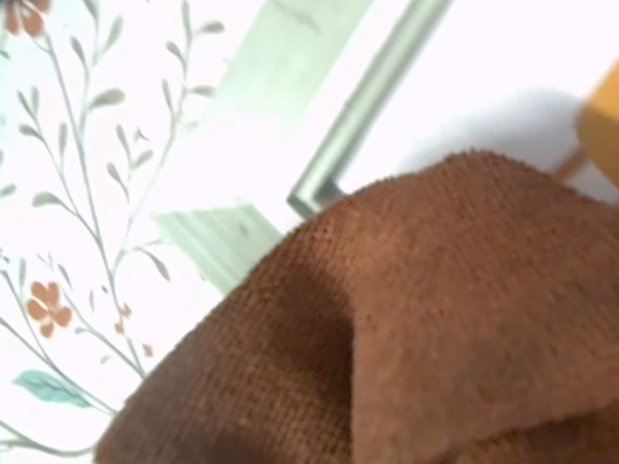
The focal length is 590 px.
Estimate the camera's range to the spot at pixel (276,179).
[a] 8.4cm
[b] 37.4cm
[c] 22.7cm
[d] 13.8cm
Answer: d
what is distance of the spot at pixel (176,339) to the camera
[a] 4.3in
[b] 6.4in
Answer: b
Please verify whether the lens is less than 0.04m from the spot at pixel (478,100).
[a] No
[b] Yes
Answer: a
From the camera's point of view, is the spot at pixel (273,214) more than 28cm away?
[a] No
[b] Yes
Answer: a
